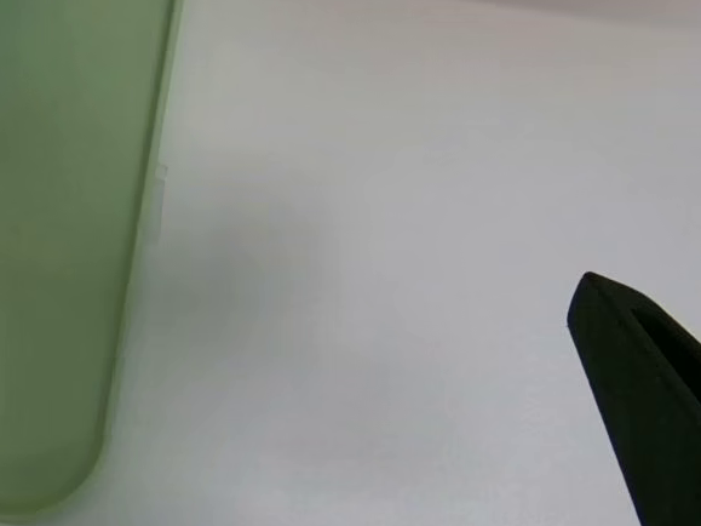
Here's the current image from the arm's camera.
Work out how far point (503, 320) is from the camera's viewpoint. 31 centimetres
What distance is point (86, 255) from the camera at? 29 centimetres
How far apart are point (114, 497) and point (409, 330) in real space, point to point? 13 centimetres
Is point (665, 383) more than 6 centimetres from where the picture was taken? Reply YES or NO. YES
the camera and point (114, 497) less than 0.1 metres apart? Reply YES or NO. NO
